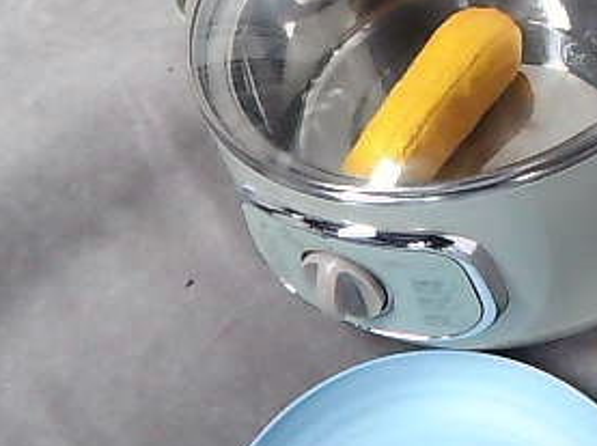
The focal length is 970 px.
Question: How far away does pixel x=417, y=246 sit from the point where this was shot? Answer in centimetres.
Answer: 37.3 centimetres.

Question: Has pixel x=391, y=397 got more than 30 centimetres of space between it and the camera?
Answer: Yes.

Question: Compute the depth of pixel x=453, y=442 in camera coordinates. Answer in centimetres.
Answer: 43.6 centimetres.

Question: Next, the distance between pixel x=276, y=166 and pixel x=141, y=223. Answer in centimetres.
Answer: 21.2 centimetres.

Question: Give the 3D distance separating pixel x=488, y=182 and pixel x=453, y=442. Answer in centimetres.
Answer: 14.0 centimetres.

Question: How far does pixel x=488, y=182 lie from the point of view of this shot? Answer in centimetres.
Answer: 35.2 centimetres.

